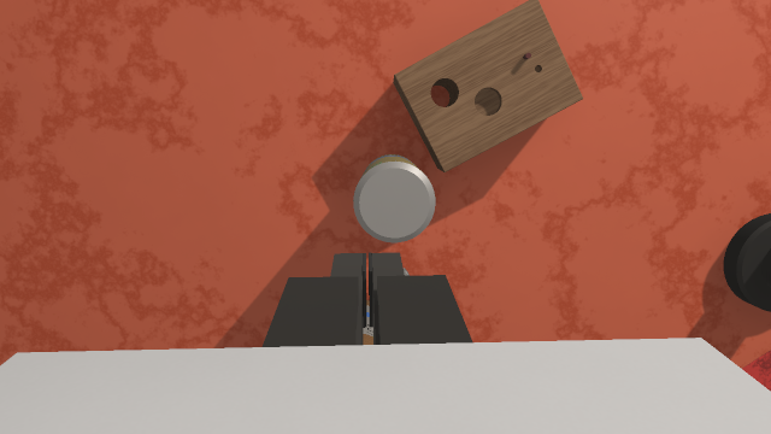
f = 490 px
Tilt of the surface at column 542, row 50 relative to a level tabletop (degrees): 0 deg
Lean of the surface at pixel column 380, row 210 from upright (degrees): 90 deg
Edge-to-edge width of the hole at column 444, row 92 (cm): 2.2 centimetres
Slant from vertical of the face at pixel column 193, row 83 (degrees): 90 deg
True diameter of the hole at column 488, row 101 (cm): 2.1 centimetres
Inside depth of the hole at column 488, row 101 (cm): 0.8 centimetres
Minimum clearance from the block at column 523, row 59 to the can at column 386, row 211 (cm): 1.6 centimetres
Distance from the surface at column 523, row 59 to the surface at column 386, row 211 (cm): 16.9 centimetres
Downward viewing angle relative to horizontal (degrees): 81 deg
